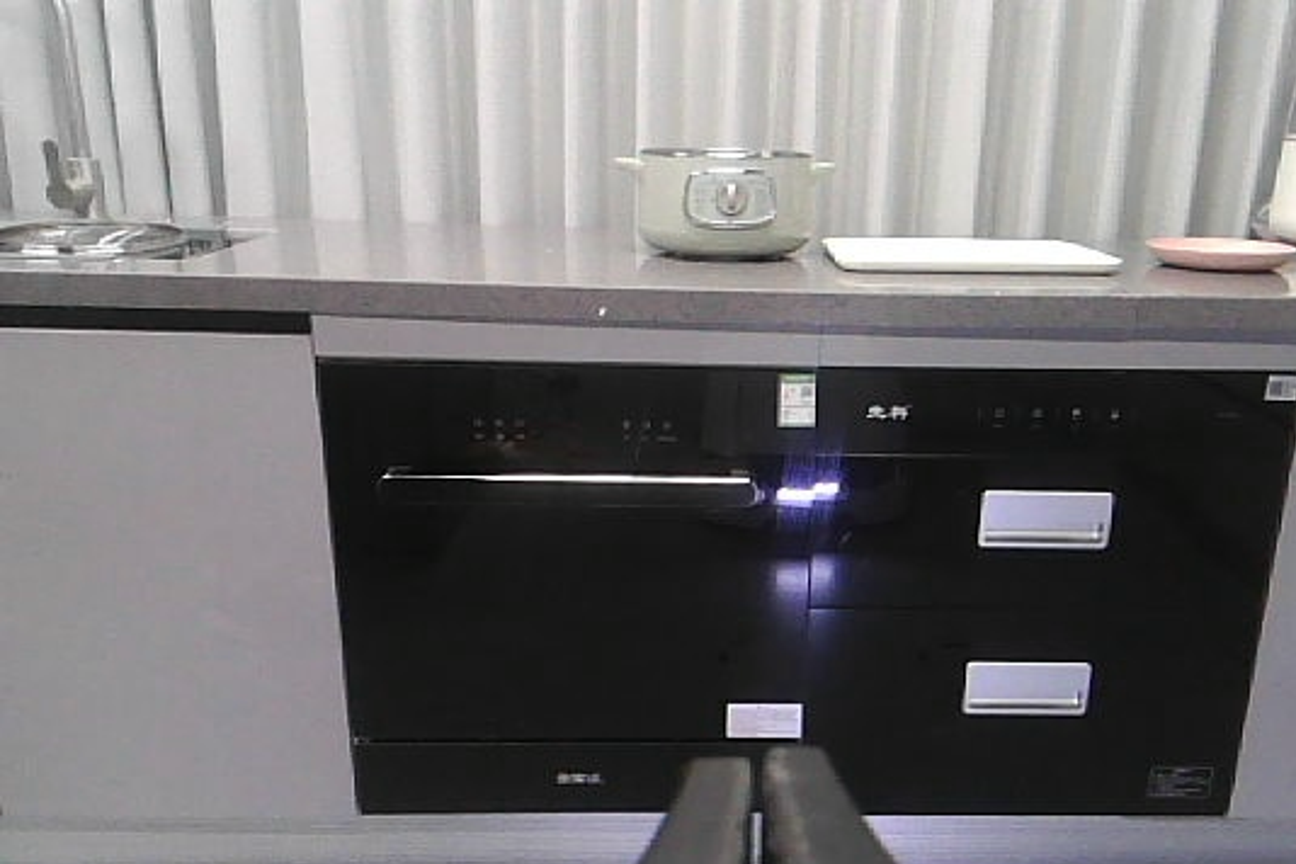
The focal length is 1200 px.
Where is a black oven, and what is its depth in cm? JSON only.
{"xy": [571, 583], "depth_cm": 150.3}
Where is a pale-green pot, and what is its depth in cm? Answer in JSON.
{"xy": [724, 205], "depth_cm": 155.4}
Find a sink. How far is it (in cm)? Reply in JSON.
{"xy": [95, 239], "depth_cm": 160.7}
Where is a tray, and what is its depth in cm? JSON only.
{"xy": [972, 253], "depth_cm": 168.5}
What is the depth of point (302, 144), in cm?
195.8
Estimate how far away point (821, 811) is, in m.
0.103
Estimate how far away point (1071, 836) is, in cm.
162.4
